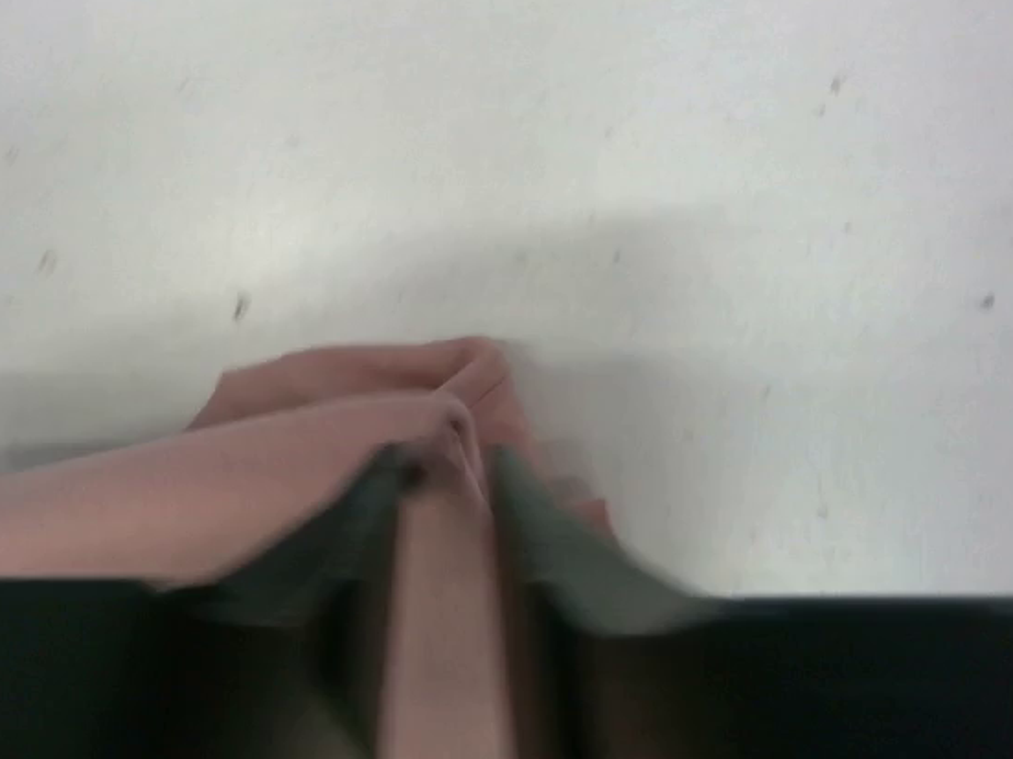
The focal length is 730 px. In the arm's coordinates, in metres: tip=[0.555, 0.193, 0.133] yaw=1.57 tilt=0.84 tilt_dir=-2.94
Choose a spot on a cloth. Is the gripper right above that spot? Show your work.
Cloth: at (175, 509)
Spot straight below the gripper: (514, 409)
Offset right in the image ≈ -0.084 m
Offset up in the image ≈ -0.022 m
Image right, in the arm's axes = (cos(yaw), sin(yaw)) = (cos(1.57), sin(1.57)) = (0.001, 1.000)
Image up, in the arm's axes = (-sin(yaw), cos(yaw)) = (-1.000, 0.001)
Move = offset right × image right + offset up × image up = -0.084 × (0.001, 1.000) + (-0.022) × (-1.000, 0.001) = (0.022, -0.084) m
Target = tip + move = (0.555, 0.193) + (0.022, -0.084) = (0.577, 0.109) m
Length of the move = √(0.022² + (-0.084)²) = 0.087 m
Lined up (within 0.02 m)? 0.087 ≥ 0.02, so no
